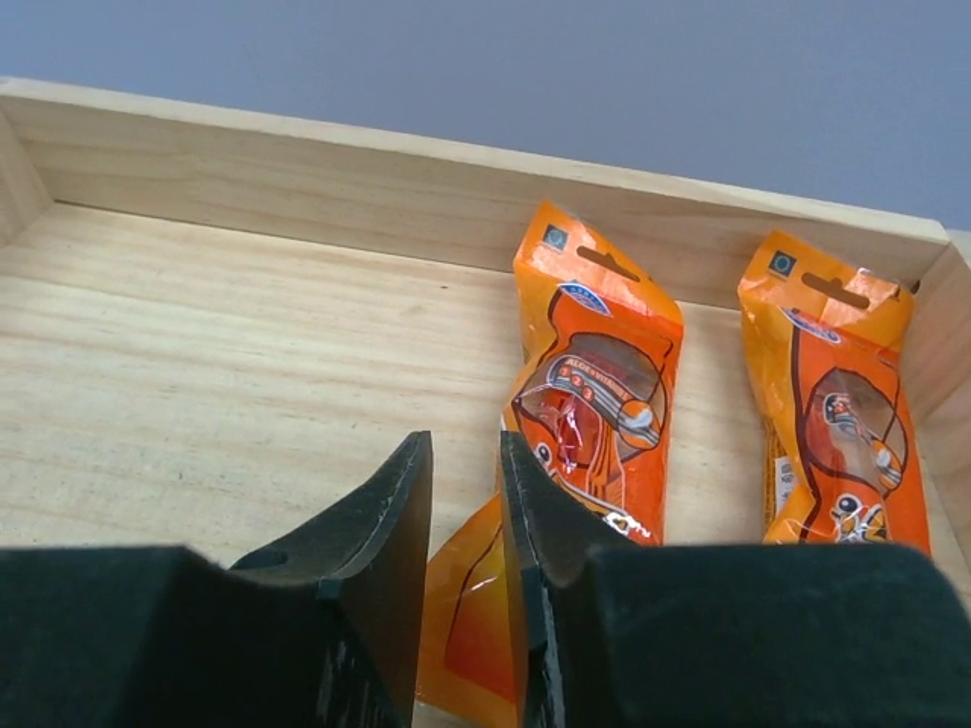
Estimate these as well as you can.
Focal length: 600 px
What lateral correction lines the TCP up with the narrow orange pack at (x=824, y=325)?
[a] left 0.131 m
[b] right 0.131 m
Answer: b
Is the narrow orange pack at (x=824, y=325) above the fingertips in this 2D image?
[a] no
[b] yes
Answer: b
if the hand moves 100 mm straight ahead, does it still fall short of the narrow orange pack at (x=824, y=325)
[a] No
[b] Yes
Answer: a
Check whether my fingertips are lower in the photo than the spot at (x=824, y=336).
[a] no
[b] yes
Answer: b
